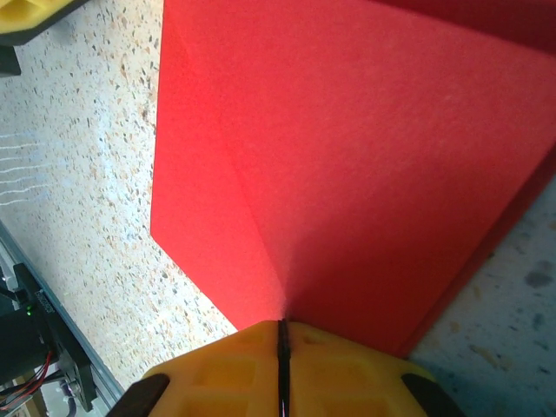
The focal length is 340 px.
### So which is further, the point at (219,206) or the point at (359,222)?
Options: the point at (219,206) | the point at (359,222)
the point at (219,206)

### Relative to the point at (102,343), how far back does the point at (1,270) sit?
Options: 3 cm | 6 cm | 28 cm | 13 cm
28 cm

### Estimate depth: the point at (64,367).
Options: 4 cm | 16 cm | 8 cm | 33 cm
33 cm

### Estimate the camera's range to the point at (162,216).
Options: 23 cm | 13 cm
13 cm

